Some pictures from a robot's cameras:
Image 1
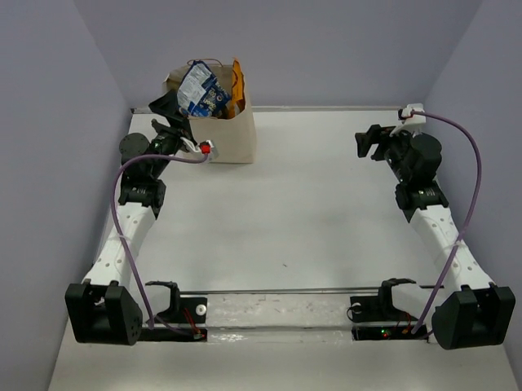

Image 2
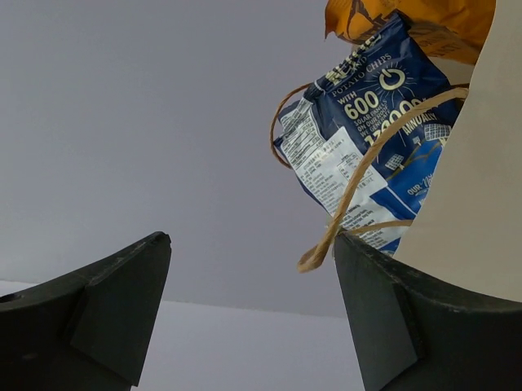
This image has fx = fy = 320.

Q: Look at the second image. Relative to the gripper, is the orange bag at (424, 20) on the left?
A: nope
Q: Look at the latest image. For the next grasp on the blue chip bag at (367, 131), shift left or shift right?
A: right
